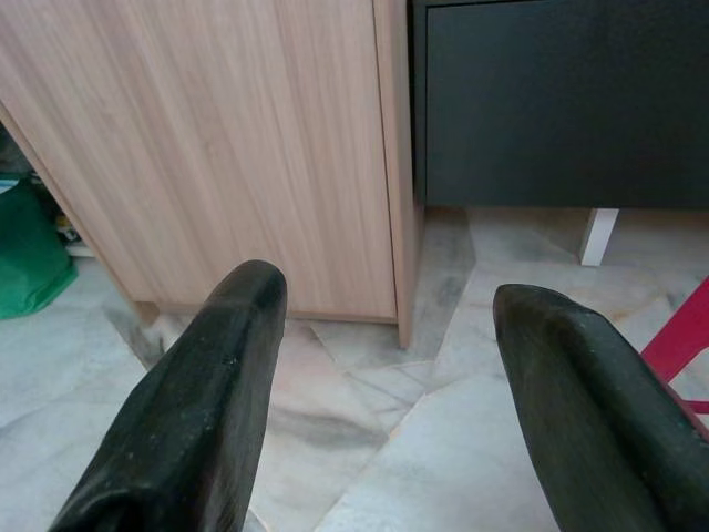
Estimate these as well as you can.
Operator: Has the spot at pixel <526, 316> got more than 4 cm of space between it and the camera? True or false?
Robot: True.
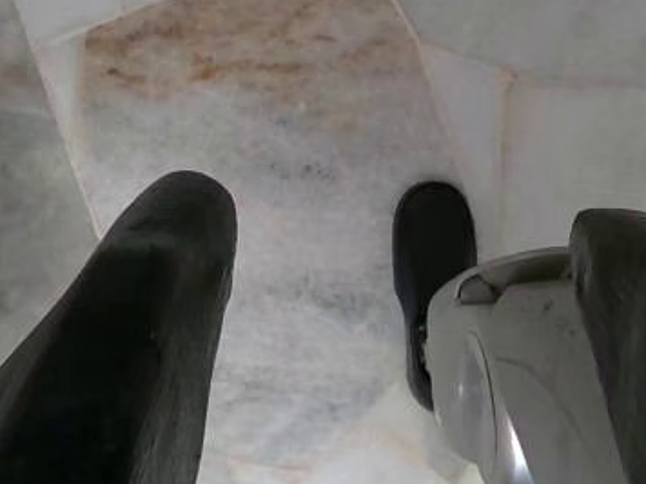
Operator: Has the spot at pixel <216, 40> got more than 40 cm of space between it and the camera? True or false?
Robot: True.
